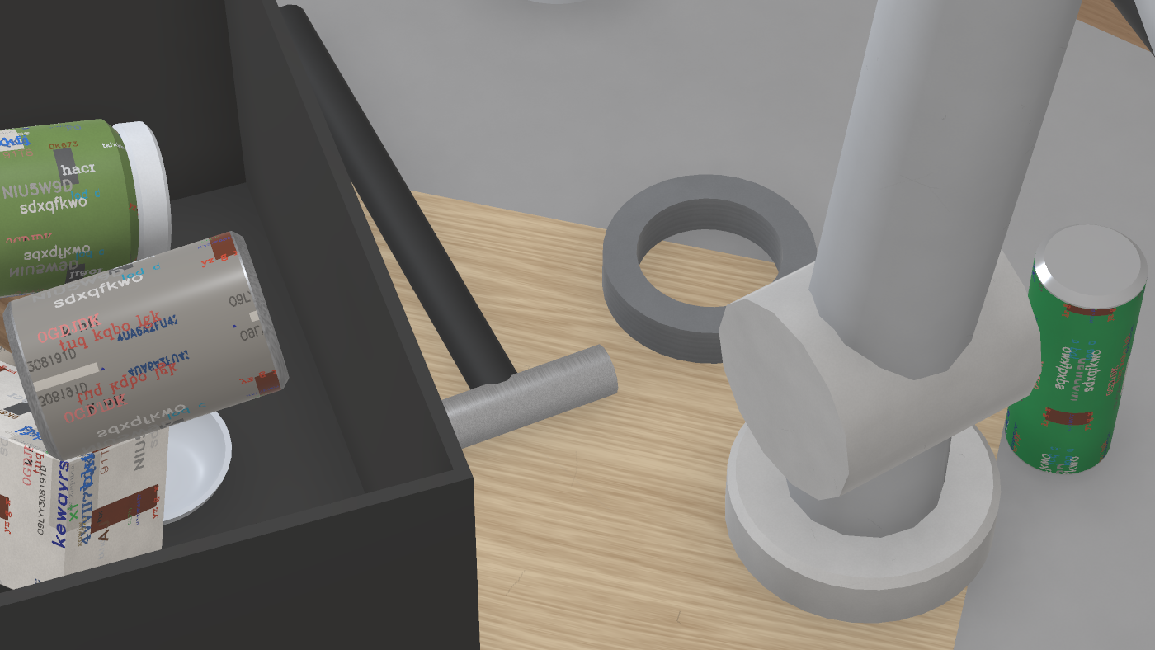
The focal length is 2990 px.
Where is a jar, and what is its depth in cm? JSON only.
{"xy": [78, 202], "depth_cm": 132.3}
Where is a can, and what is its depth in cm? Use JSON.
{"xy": [144, 346], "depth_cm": 128.5}
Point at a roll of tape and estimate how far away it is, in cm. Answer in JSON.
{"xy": [685, 214], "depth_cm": 158.0}
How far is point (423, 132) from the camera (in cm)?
164.0
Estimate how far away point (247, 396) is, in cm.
131.4
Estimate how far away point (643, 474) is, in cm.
148.4
